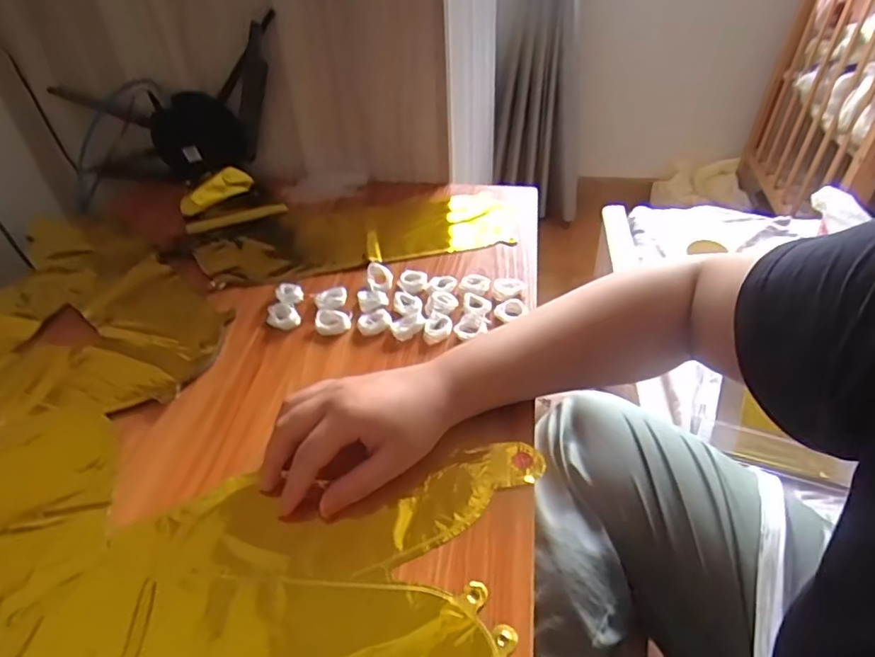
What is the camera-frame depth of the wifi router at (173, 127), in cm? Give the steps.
Opposite edges: (48, 92), (274, 13)
Real size across the line of sight ≈ 30.5 cm
Size in pixels = √((274 - 48)² + (92 - 13)²) = 239 px
Focal length ≈ 560 px
Depth = focal length × real size / size in pixels = 560 × 30.5 / 239 = 71.5 cm
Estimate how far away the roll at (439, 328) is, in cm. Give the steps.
Opposite edges: (435, 311), (435, 344)
Real size across the line of sight ≈ 3.1 cm
Size in pixels = 344 - 311 = 33 px
Depth = focal length × real size / size in pixels = 560 × 3.1 / 33 = 52.6 cm
